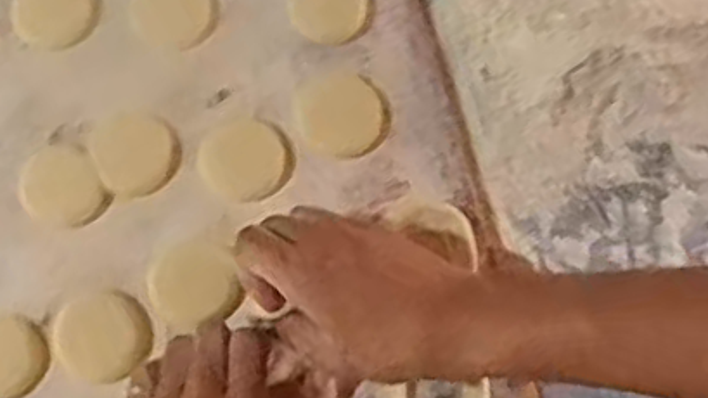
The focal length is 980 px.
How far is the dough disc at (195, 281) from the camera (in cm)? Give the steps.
Edges: (148, 299), (236, 268)
Actual span ≈ 5.9 cm
Span in the image = √((236 - 148)² + (299 - 268)²) = 93 px
Depth = focal length · actual span / span in the image = 980 · 5.9 / 93 = 62.2 cm
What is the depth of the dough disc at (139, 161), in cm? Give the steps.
Edges: (88, 152), (181, 152)
Actual span ≈ 6.1 cm
Span in the image = 181 - 88 = 93 px
Depth = focal length · actual span / span in the image = 980 · 6.1 / 93 = 64.3 cm
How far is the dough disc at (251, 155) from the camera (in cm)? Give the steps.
Edges: (196, 160), (293, 160)
Actual span ≈ 6.3 cm
Span in the image = 293 - 196 = 97 px
Depth = focal length · actual span / span in the image = 980 · 6.3 / 97 = 63.6 cm
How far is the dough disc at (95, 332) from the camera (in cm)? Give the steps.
Edges: (50, 337), (153, 337)
Actual span ≈ 6.4 cm
Span in the image = 153 - 50 = 103 px
Depth = focal length · actual span / span in the image = 980 · 6.4 / 103 = 60.9 cm
